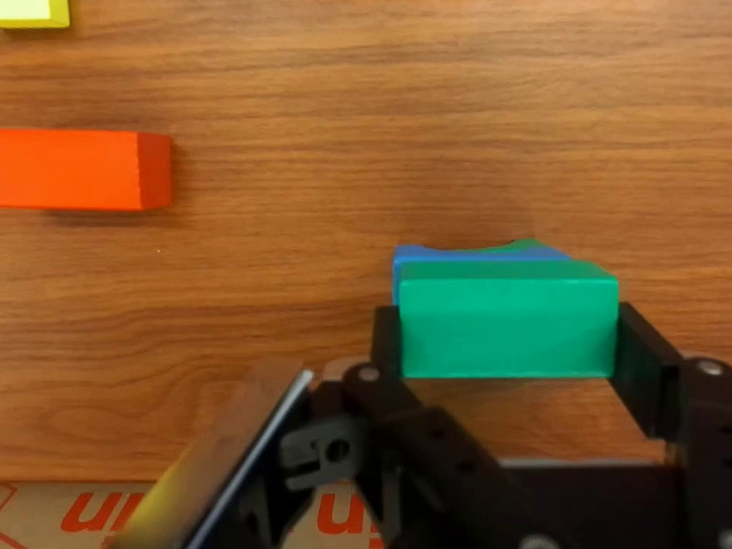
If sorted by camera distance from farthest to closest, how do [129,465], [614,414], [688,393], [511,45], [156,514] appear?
[129,465]
[614,414]
[511,45]
[688,393]
[156,514]

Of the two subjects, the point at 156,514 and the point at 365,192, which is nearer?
the point at 156,514

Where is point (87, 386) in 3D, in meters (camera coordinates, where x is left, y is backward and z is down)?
(0.131, -0.278, 0.053)

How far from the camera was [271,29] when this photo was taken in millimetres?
236

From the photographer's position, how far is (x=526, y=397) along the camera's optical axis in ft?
0.840

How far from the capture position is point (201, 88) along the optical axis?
0.244 meters

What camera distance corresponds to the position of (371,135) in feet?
0.789

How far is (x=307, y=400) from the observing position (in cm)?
11.7

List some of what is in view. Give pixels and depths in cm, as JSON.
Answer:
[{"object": "green block", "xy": [509, 329], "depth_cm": 15.7}]

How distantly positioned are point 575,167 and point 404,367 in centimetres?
12.9

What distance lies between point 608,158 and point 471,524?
20.1 cm

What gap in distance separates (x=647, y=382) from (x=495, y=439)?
14.1 cm

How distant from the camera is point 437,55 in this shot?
231 mm

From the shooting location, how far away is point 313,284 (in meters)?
0.256

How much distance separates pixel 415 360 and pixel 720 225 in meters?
0.163

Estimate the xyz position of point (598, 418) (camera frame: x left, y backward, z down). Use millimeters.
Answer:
(-109, -254, 68)

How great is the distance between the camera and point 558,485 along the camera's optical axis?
88 millimetres

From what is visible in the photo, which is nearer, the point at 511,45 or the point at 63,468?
the point at 511,45
